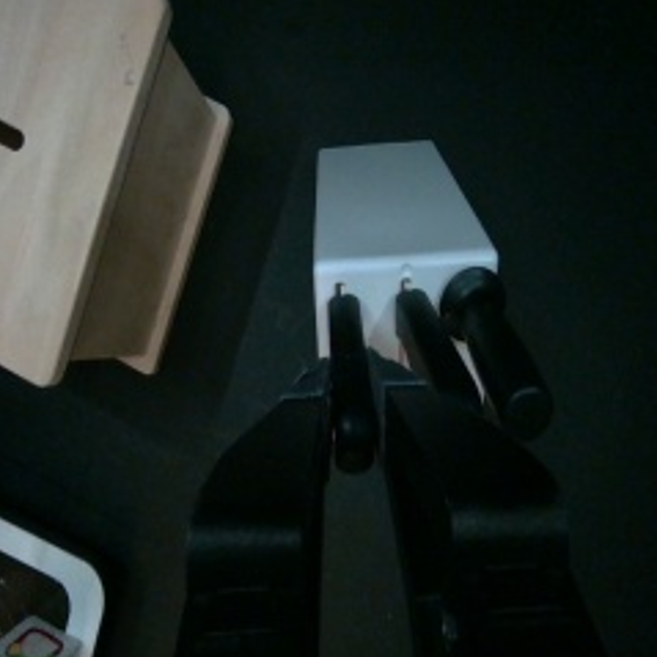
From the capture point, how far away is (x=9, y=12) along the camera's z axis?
0.208m

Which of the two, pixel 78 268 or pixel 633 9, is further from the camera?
pixel 633 9

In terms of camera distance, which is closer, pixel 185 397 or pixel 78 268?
pixel 78 268

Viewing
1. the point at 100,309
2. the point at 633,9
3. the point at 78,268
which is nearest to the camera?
the point at 78,268

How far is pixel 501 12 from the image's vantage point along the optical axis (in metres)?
0.309

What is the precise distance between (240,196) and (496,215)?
18.4 centimetres

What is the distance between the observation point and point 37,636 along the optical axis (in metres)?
0.266

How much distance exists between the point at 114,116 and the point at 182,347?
0.460 ft

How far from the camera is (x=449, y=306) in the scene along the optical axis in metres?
0.161

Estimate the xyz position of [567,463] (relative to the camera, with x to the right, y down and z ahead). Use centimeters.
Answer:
(16.3, 6.9, 29.2)

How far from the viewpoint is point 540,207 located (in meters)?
0.301

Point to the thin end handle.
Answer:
[350, 328]

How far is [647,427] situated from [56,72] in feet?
1.262

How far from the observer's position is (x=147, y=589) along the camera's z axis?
30.8 cm

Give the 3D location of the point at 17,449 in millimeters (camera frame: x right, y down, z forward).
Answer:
(-232, 68, 319)

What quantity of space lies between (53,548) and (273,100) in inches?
10.83

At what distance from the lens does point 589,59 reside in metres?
0.303

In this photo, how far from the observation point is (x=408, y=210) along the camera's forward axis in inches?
7.86
